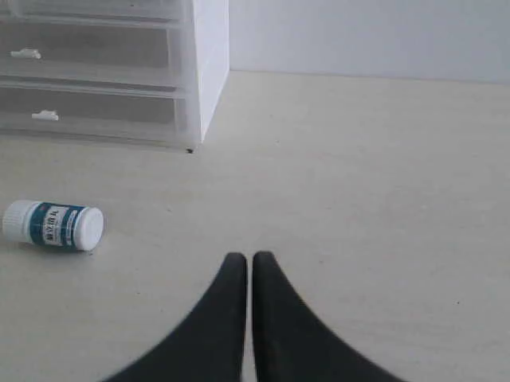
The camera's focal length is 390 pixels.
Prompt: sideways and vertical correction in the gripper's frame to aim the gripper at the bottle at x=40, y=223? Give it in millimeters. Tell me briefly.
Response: You'd move 170 mm left and 77 mm down.

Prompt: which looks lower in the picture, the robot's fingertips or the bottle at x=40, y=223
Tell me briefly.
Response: In the picture, the robot's fingertips appear lower than the bottle at x=40, y=223.

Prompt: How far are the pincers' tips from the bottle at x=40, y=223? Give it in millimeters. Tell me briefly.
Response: I'd put it at 264 mm.

